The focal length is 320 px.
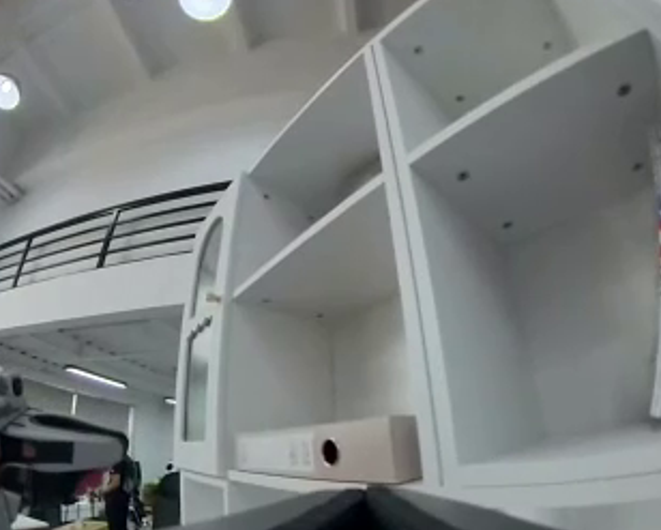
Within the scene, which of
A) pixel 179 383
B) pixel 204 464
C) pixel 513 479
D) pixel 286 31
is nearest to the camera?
pixel 513 479

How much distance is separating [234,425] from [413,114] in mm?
555

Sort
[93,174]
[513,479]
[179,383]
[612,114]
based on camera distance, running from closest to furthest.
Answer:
[513,479] → [612,114] → [179,383] → [93,174]

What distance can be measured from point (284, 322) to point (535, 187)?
0.509 metres

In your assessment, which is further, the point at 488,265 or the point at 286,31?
the point at 286,31

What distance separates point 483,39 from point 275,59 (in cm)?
469.3

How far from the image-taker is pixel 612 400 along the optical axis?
0.275m

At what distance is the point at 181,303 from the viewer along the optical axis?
8.152ft

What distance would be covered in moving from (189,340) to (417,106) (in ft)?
2.249

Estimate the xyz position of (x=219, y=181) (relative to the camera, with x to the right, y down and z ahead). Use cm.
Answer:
(-114.8, -88.4, 334.8)

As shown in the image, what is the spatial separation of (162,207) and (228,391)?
131.25 inches

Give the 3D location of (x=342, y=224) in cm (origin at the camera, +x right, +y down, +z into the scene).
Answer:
(1.5, -5.3, 42.2)

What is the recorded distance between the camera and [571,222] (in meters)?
0.381

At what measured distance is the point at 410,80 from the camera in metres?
0.504

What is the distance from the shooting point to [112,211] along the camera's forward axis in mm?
3379

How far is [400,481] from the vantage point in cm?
22.2

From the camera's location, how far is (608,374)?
28.9cm

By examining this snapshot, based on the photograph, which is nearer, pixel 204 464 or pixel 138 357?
pixel 204 464

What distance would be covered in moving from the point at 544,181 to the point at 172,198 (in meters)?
3.585

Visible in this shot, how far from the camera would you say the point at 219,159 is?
350.1 cm

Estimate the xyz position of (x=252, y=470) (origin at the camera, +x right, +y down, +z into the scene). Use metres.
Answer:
(-0.118, 0.287, 0.398)

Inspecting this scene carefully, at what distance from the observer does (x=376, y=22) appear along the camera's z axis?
13.965 ft

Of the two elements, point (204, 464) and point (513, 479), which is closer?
point (513, 479)
